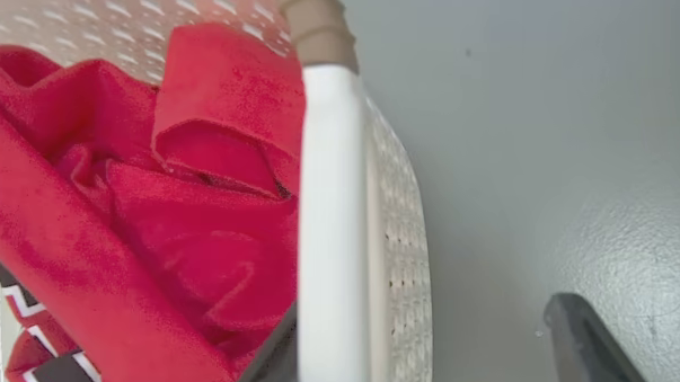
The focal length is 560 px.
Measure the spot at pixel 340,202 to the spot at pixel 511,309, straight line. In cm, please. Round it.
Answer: Approximately 16 centimetres.
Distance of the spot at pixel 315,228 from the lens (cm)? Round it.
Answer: Estimated at 9 centimetres.
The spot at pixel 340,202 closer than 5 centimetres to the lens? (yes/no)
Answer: no
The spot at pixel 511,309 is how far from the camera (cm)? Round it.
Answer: Estimated at 22 centimetres.
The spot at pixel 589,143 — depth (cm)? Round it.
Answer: 22 centimetres, roughly.
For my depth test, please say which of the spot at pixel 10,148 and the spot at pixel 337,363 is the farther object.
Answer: That's the spot at pixel 10,148.
